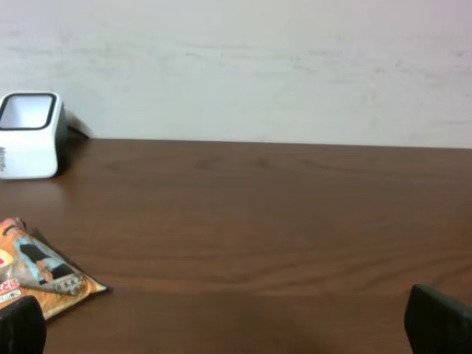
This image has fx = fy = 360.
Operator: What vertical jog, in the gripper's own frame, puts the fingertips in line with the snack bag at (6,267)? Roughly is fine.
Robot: 10 cm down
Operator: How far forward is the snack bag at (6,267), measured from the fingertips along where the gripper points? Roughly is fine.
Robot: 16 cm
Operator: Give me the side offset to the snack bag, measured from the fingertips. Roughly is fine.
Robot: 17 cm to the left
